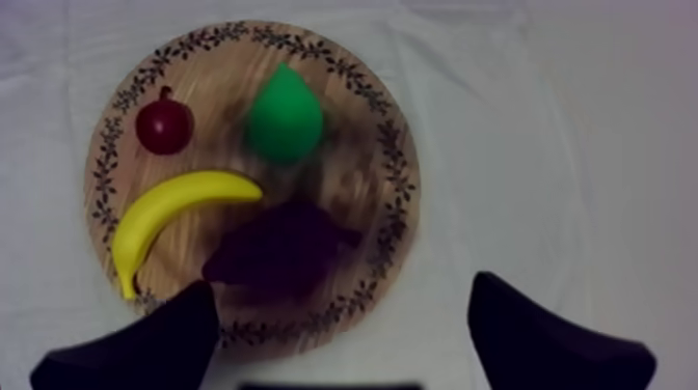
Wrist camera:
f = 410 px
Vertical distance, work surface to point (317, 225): 0.043 m.
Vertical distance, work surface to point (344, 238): 0.029 m.
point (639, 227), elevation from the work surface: 0.000 m.
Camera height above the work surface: 0.352 m.
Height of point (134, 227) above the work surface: 0.034 m.
